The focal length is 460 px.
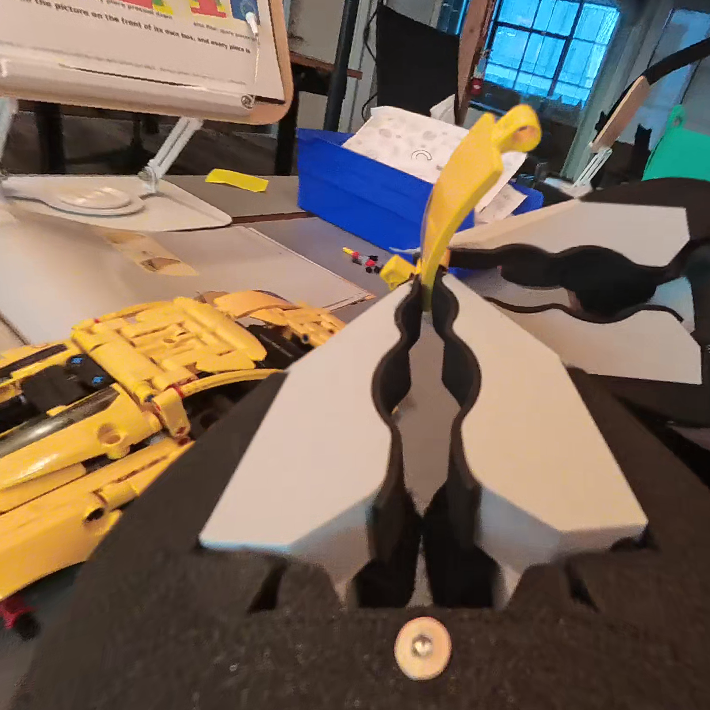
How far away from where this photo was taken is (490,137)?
104 millimetres

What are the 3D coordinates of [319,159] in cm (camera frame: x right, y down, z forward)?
(-4.0, -25.3, 59.8)

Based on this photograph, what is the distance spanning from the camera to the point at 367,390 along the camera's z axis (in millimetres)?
92

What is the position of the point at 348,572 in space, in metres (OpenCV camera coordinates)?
(0.000, 0.033, 0.076)

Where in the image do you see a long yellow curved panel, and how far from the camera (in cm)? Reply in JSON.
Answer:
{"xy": [467, 179], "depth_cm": 10.9}

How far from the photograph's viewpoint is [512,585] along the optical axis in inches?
3.20

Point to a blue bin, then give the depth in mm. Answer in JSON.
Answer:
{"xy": [354, 191], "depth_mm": 578}

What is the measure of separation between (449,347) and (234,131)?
466.5 cm

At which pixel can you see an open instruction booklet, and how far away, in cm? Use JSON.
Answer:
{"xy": [91, 269], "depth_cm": 34.9}

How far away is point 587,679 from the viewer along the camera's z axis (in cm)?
4.6

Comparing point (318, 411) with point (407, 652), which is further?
point (318, 411)

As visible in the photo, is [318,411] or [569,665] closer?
[569,665]

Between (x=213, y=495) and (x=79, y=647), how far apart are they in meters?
0.022

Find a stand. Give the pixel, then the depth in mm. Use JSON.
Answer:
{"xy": [273, 49], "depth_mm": 488}

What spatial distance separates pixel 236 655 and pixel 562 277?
0.169 meters

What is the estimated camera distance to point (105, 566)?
0.069 m

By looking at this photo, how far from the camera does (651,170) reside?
44.40 inches

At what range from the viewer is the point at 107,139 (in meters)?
2.987

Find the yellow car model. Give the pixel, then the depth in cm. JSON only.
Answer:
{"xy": [121, 371], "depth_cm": 20.9}

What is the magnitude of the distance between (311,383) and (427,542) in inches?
6.67

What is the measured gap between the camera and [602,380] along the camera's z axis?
0.471 ft
